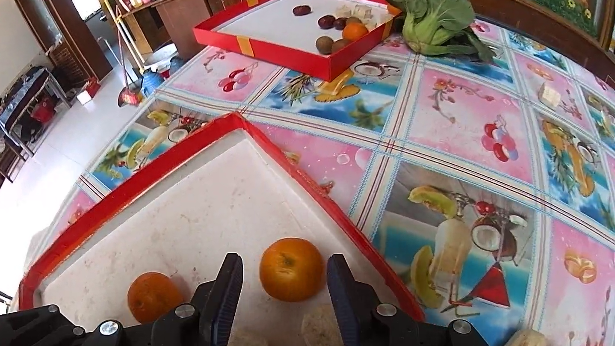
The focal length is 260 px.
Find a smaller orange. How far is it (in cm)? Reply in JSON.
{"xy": [292, 269], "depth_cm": 12.8}
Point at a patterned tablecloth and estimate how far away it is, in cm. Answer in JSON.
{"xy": [468, 121], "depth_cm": 19.0}
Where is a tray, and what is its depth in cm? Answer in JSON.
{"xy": [173, 173], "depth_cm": 20.9}
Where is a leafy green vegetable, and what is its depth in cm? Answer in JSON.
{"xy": [434, 14], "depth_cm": 20.9}
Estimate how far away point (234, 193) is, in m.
0.195
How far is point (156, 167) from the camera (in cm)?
19.8
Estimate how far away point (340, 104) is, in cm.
23.1
